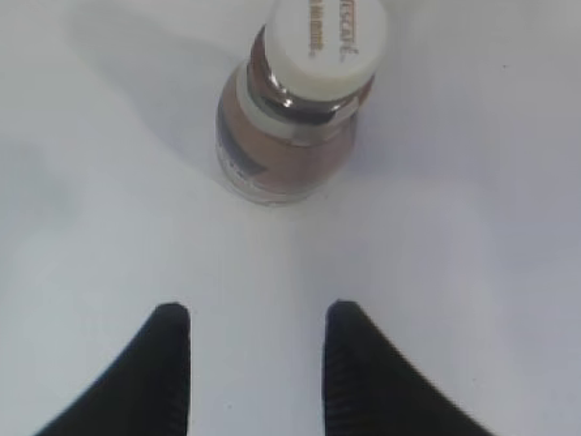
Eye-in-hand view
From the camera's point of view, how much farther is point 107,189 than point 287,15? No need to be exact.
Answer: Roughly 152 mm.
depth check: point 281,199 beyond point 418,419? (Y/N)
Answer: Y
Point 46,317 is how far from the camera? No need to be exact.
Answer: It's 307 mm away.
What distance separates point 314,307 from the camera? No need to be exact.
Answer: That's 322 mm.
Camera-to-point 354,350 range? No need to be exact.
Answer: 100 mm or so.
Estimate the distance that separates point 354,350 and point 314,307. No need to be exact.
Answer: Best guess: 224 mm.
